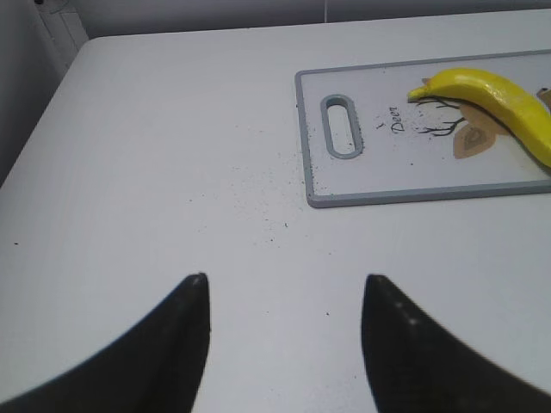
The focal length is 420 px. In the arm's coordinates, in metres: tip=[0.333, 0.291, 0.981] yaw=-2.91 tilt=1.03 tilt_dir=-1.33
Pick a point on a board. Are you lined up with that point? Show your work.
Board: at (344, 184)
Going straight down, the gripper lands: below the image
Offset right in the image ≈ 0.061 m
Offset up in the image ≈ 0.226 m
Image right, in the arm's axes = (cos(yaw), sin(yaw)) = (cos(-2.91), sin(-2.91)) = (-0.973, -0.230)
Image up, in the arm's axes = (-sin(yaw), cos(yaw)) = (0.230, -0.973)
Move = offset right · image right + offset up · image up = 0.061 · (-0.973, -0.230) + 0.226 · (0.230, -0.973) = (-0.007, -0.234) m
New position = tip + move = (0.333, 0.291) + (-0.007, -0.234) = (0.326, 0.057) m
Length of the move = √((-0.007)² + (-0.234)²) = 0.234 m
Lined up (within 0.02 m)? 0.234 ≥ 0.02, so no
